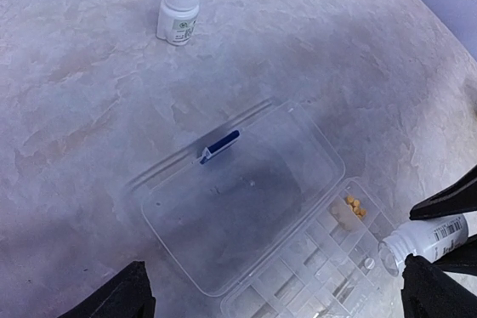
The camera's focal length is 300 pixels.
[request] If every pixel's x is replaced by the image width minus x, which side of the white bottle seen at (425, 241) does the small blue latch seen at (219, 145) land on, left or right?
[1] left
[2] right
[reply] [2] right
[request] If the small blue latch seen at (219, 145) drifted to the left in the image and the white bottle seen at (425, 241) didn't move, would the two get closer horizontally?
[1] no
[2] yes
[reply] [1] no
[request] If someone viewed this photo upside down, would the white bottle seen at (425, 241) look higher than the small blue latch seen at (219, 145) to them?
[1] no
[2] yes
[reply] [2] yes
